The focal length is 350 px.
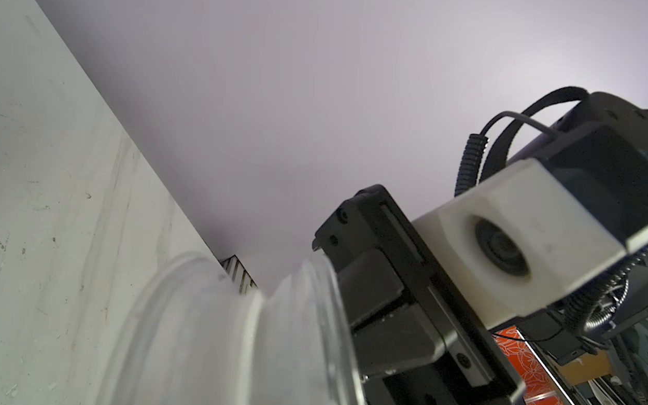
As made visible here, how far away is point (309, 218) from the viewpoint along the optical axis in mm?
784

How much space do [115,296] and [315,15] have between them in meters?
0.543

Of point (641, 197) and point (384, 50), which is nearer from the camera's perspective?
point (641, 197)

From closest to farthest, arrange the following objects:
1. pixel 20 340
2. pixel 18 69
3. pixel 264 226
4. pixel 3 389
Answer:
pixel 3 389
pixel 20 340
pixel 18 69
pixel 264 226

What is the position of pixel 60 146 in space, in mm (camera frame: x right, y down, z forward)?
(-378, -74, 434)

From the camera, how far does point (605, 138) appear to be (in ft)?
0.394

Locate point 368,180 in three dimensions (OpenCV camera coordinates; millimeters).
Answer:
(84, -45, 759)

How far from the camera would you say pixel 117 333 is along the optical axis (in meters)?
0.407

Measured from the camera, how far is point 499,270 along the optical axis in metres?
0.132

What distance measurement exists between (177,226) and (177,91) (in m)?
0.254

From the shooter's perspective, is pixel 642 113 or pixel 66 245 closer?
pixel 642 113

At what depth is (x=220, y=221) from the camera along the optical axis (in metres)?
0.768

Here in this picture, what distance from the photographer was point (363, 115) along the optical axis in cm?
70.4

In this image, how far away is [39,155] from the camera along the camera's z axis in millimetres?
394

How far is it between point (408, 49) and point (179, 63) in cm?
43.1

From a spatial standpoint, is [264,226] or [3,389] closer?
[3,389]

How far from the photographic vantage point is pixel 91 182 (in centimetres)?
46.5

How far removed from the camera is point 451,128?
0.730m

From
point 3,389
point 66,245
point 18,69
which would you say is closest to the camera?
point 3,389

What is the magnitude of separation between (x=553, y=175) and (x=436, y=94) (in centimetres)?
63.0

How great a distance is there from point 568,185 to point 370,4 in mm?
607

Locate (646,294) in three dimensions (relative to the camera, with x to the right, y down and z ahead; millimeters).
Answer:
(503, 133, 702)

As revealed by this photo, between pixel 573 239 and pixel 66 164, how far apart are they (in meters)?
0.540
